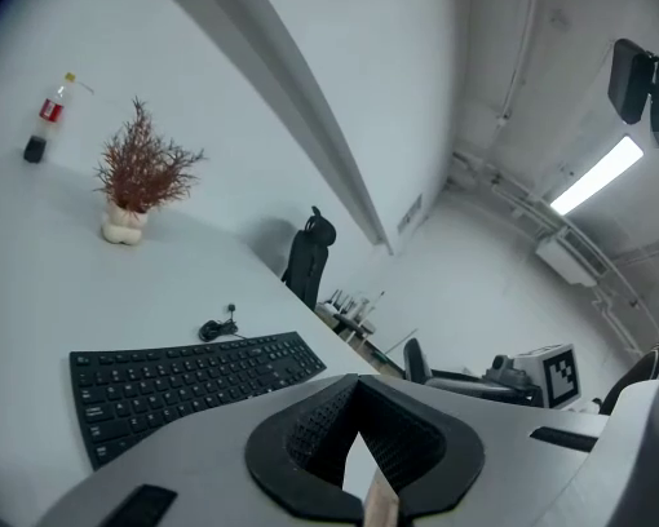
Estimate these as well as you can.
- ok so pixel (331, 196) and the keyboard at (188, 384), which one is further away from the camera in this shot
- pixel (331, 196)
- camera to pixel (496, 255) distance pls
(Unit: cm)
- 242.8cm
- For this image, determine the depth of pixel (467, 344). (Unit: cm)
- 234.1cm
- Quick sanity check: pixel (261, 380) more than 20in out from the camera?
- nope
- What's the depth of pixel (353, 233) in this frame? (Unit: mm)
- 1946mm
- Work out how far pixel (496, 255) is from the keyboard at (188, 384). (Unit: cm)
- 358.8cm
